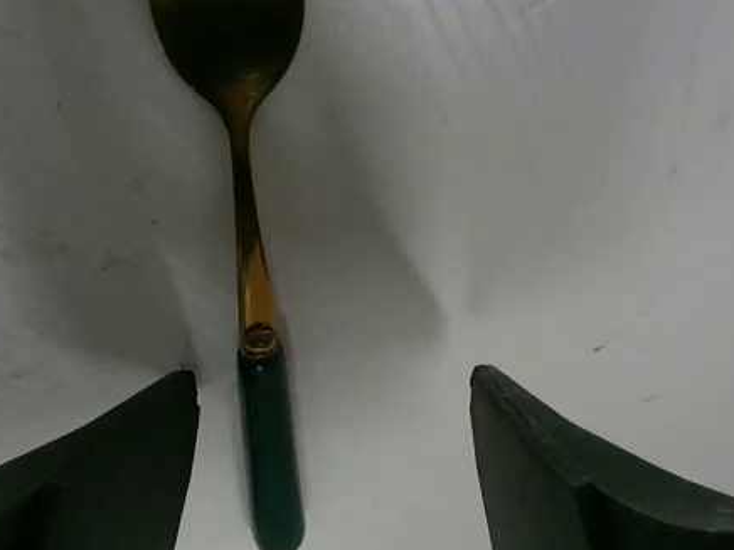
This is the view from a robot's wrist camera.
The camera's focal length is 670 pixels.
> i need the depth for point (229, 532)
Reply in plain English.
The z-distance from the camera to point (229, 532) is 7.7 inches.
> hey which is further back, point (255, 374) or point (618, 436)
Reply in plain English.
Comparing point (255, 374) with point (618, 436), the object at greater depth is point (618, 436).
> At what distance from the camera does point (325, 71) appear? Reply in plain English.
Point (325, 71) is at a depth of 4.6 inches.
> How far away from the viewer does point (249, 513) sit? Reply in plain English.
In this image, the depth of point (249, 513) is roughly 7.2 inches.
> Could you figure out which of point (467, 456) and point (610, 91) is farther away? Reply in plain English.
Between point (467, 456) and point (610, 91), the greater distance from the camera belongs to point (467, 456).
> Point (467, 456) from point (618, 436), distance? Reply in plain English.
Measured in 3D, the distance from point (467, 456) to point (618, 436) is 2.1 inches.
